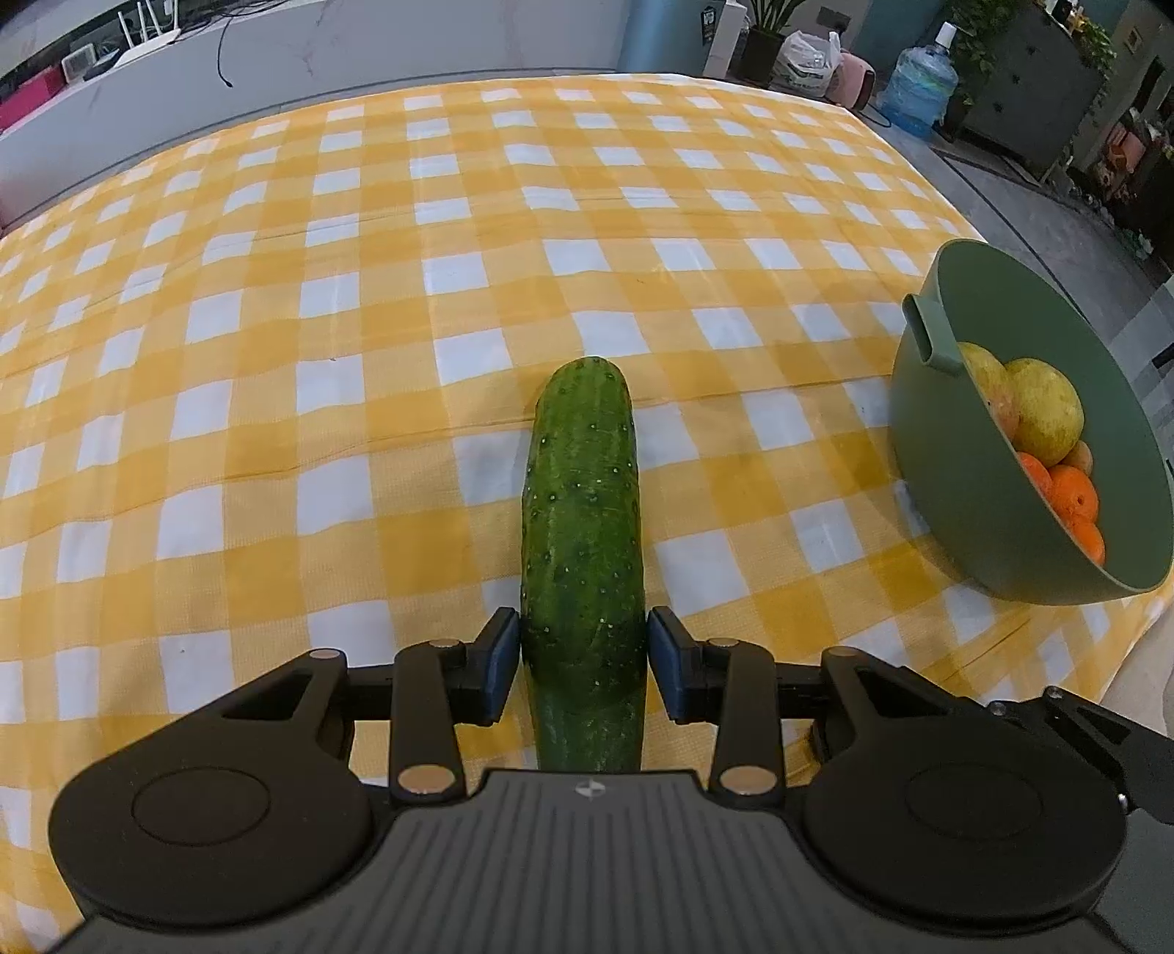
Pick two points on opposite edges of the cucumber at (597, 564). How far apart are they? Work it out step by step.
Physical size ≈ 3.3 cm
Endpoints: (521, 568), (643, 563)
Size in the image = √((643 - 521)² + (568 - 563)²) = 122 px
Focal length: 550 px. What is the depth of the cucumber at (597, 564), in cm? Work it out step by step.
Depth = focal length · physical size / size in the image = 550 · 3.3 / 122 = 14.9 cm
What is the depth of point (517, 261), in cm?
25.2
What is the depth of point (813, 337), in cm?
26.1
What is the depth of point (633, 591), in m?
0.143
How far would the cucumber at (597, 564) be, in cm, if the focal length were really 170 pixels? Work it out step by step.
Depth = focal length · physical size / size in the image = 170 · 3.3 / 122 = 4.6 cm
